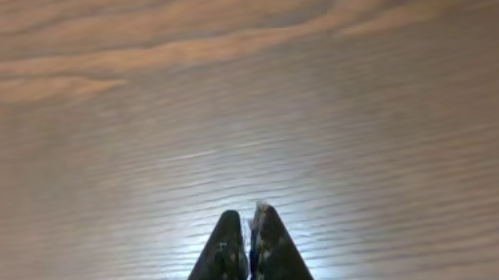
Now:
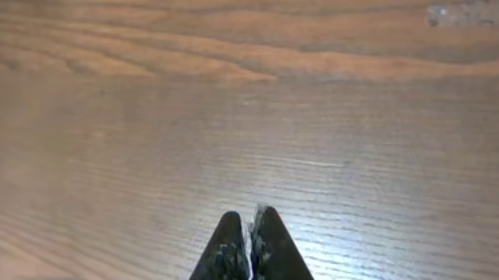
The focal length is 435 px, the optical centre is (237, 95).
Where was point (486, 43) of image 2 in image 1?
[313, 0]
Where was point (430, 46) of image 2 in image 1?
[265, 14]
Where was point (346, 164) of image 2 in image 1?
[218, 148]
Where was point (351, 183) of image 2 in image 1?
[228, 165]
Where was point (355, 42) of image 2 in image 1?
[196, 26]
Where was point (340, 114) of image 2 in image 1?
[200, 100]
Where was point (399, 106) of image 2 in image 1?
[252, 78]
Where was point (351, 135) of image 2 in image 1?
[216, 118]
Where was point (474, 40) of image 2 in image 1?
[302, 0]
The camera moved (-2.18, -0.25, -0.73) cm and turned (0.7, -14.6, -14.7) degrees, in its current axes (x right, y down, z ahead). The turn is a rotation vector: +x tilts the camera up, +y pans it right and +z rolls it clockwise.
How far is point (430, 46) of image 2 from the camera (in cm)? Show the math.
Match in image 1: (265, 14)
Lens distortion: small
With the camera's turn undone = (265, 14) rotated by (-0.7, 14.6, 14.7) degrees = (400, 40)
Disparity in x = 400 - 430 = -30 px
Pixels from centre = 400 - 237 = 163 px
Depth = (focal length · move right - pixels from centre · move ahead) / disparity = (435 · (-2.18) - 163 · (-0.73)) / (-30) = (-948.3 - (-118.99)) / (-30) = -829.31 / (-30) = 27.6 cm
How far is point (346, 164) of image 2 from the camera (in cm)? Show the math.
Match in image 1: (218, 148)
Lens distortion: small
With the camera's turn undone = (218, 148) rotated by (-0.7, 14.6, 14.7) degrees = (315, 162)
Disparity in x = 315 - 346 = -31 px
Pixels from centre = 315 - 237 = 78 px
Depth = (focal length · move right - pixels from centre · move ahead) / disparity = (435 · (-2.18) - 78 · (-0.73)) / (-31) = (-948.3 - (-56.94)) / (-31) = -891.36 / (-31) = 28.8 cm
